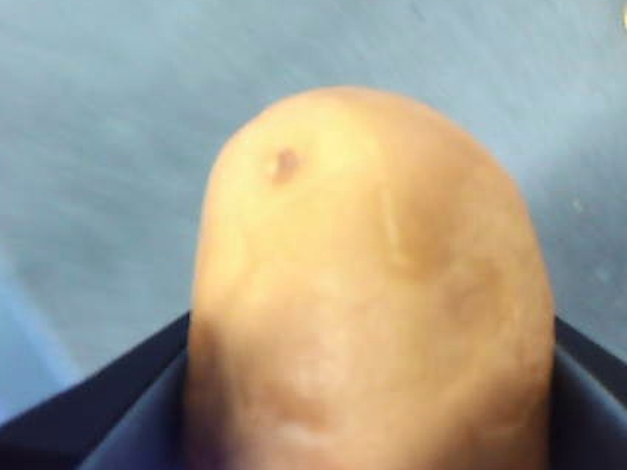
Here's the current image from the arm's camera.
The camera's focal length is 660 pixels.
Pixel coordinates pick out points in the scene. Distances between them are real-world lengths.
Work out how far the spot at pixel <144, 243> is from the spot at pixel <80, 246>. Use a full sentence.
The direct distance between the spot at pixel <144, 243> and the spot at pixel <80, 246> works out to 3.2 centimetres.

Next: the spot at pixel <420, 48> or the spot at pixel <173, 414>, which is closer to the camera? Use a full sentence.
Checking the spot at pixel <420, 48> against the spot at pixel <173, 414>, the one with less depth is the spot at pixel <173, 414>.

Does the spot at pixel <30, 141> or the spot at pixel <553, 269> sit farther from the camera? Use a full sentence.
As for the spot at pixel <30, 141> and the spot at pixel <553, 269>, the farther away is the spot at pixel <30, 141>.

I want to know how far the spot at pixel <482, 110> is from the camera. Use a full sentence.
From the lens, the spot at pixel <482, 110> is about 33.6 centimetres away.

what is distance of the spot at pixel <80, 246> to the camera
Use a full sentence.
The z-distance from the camera to the spot at pixel <80, 246> is 35.4 centimetres.

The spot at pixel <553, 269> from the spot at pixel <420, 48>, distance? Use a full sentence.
The spot at pixel <553, 269> and the spot at pixel <420, 48> sit about 13.4 centimetres from each other.

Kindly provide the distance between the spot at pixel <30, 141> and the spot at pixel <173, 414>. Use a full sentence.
The spot at pixel <30, 141> and the spot at pixel <173, 414> sit about 29.8 centimetres from each other.

